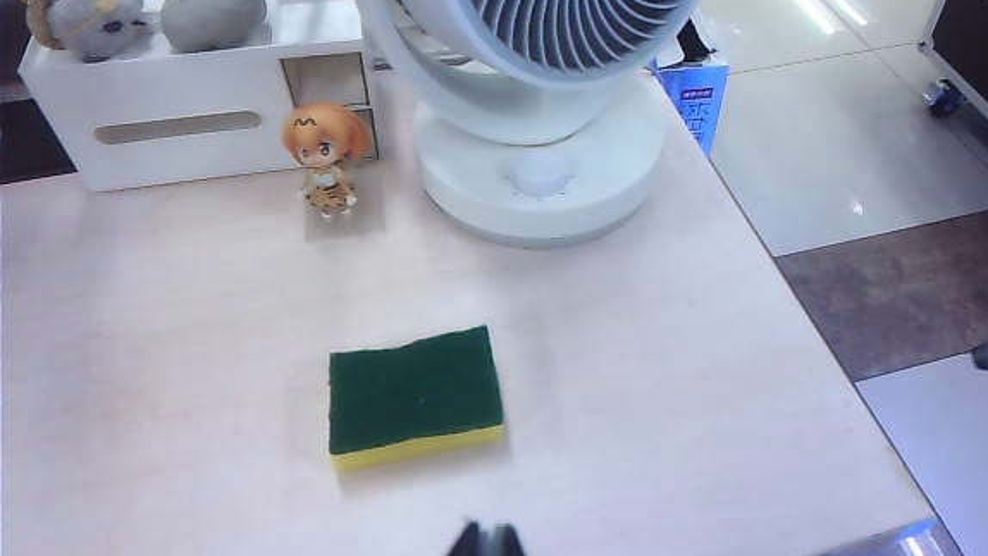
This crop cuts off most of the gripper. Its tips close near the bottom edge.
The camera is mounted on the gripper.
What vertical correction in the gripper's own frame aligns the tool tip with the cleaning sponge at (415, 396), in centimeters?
down 24.8
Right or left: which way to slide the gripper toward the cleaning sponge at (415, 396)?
left
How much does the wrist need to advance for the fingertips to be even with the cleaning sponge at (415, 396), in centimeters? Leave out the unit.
30.0
